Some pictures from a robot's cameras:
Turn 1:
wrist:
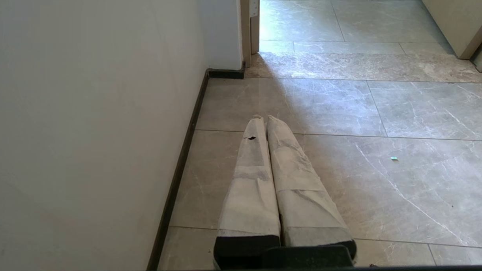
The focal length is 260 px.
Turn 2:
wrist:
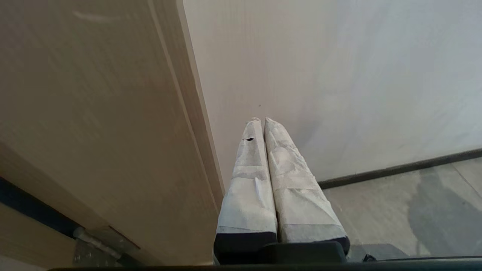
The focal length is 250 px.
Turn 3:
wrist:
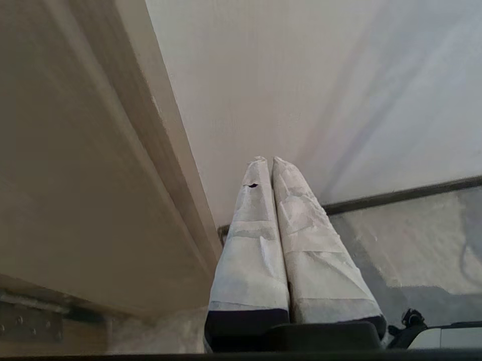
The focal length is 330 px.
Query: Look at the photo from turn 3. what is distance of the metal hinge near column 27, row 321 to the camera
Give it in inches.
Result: 16.3
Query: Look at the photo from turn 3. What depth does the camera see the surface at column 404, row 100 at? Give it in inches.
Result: 18.1
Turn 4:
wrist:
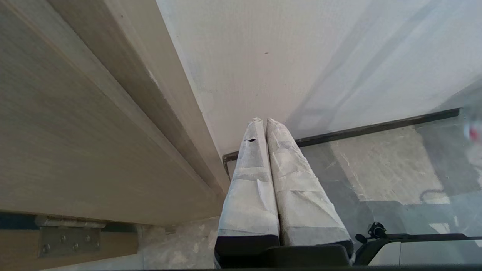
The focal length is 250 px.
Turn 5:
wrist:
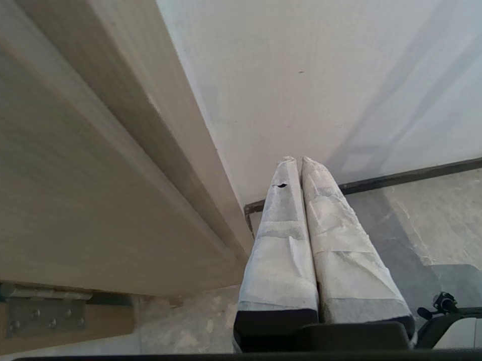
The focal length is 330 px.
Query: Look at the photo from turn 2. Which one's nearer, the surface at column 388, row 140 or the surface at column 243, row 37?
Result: surface at column 243, row 37
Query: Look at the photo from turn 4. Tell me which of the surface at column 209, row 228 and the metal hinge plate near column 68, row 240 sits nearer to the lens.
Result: metal hinge plate near column 68, row 240
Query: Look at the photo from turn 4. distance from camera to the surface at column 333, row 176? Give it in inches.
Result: 28.8
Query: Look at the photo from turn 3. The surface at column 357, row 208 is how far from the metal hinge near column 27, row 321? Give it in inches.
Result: 27.0
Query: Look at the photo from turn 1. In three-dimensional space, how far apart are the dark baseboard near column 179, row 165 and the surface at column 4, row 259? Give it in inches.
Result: 24.2
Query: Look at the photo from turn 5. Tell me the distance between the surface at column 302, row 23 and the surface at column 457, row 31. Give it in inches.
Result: 6.9
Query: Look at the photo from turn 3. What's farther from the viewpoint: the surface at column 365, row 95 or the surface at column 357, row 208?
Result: surface at column 357, row 208
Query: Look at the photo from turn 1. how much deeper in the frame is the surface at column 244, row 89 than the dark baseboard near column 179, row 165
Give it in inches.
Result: 13.2
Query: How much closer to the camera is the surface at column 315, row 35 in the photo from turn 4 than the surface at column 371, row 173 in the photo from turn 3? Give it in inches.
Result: 12.6
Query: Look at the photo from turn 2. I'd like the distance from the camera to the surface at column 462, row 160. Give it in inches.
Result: 35.2
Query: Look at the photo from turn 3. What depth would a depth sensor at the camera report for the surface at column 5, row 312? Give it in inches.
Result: 14.8
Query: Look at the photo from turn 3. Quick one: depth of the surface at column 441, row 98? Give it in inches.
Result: 18.7
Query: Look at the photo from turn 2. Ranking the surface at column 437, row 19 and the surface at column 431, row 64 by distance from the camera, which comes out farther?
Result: surface at column 431, row 64
